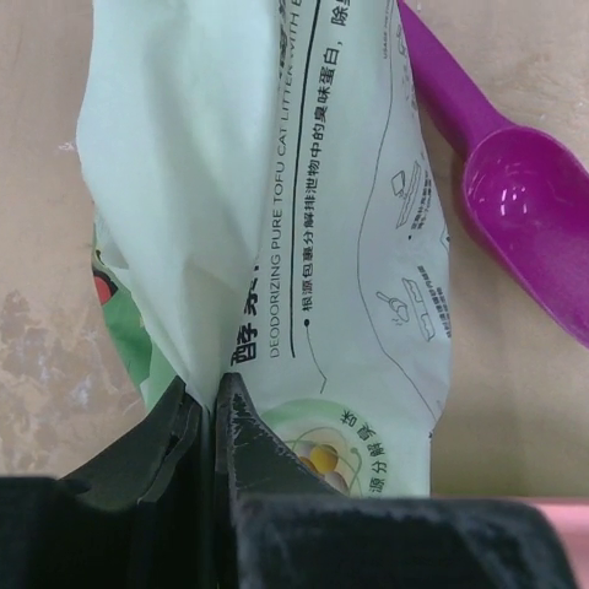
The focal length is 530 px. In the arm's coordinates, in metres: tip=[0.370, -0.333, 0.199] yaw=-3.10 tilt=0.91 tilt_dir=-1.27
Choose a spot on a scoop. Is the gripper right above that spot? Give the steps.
Scoop: at (544, 220)
Going straight down, the gripper lands at: (317, 350)
Error right in the picture: about 0.121 m
Error up in the picture: about 0.070 m
Picture right, in the arm's axes = (cos(yaw), sin(yaw)) = (cos(-3.10), sin(-3.10)) = (-0.999, -0.042)
Picture up, in the arm's axes = (-sin(yaw), cos(yaw)) = (0.042, -0.999)
Move = error right * picture right + error up * picture up = 0.121 * (-0.999, -0.042) + 0.070 * (0.042, -0.999) = (-0.118, -0.075) m
Goal = tip + move = (0.370, -0.333) + (-0.118, -0.075) = (0.252, -0.408) m
Distance to move = sqrt((-0.118)^2 + (-0.075)^2) = 0.140 m
Lined up (within 0.02 m)? 0.140 >= 0.02, so no
